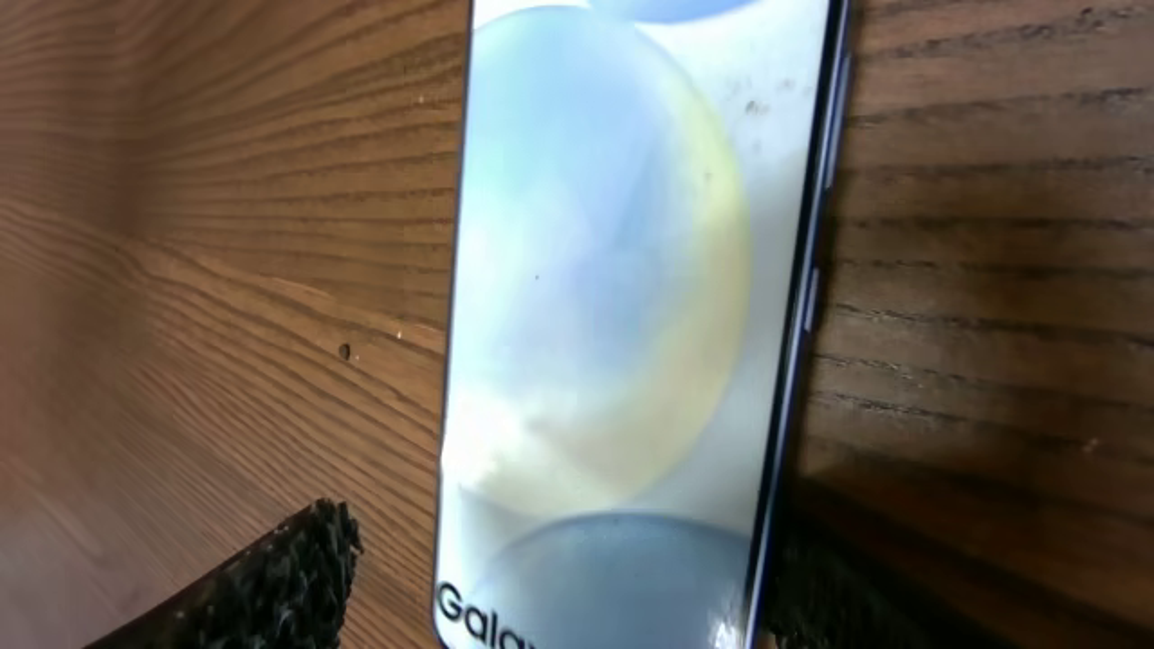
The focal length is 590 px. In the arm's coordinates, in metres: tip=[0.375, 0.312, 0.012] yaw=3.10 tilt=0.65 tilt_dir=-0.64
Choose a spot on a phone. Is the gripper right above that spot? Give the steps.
Phone: at (655, 107)
Going straight down, the gripper lands at: (605, 513)
Gap right in the image ≈ 0.007 m
Gap up in the image ≈ 0.069 m
Image right, in the arm's axes = (cos(yaw), sin(yaw)) = (cos(3.10), sin(3.10)) = (-0.999, 0.042)
Image up, in the arm's axes = (-sin(yaw), cos(yaw)) = (-0.042, -0.999)
Move = gap right × image right + gap up × image up = 0.007 × (-0.999, 0.042) + 0.069 × (-0.042, -0.999) = (-0.010, -0.069) m
Goal = tip + move = (0.375, 0.312) + (-0.010, -0.069) = (0.365, 0.243) m
Distance to move = √((-0.010)² + (-0.069)²) = 0.070 m
Lined up (within 0.02 m)? 0.070 ≥ 0.02, so no
